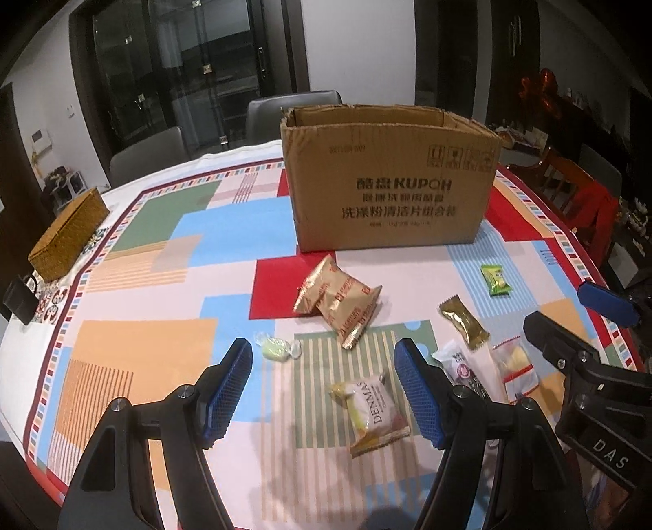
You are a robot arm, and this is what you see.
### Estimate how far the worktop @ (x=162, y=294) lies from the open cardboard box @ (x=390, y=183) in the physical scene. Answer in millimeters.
roughly 305 millimeters

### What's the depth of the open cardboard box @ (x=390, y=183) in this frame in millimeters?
roughly 231 millimeters

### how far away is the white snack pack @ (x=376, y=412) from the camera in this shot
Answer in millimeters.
roughly 155 millimeters

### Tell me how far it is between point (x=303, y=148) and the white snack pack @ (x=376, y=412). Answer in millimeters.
roughly 223 millimeters

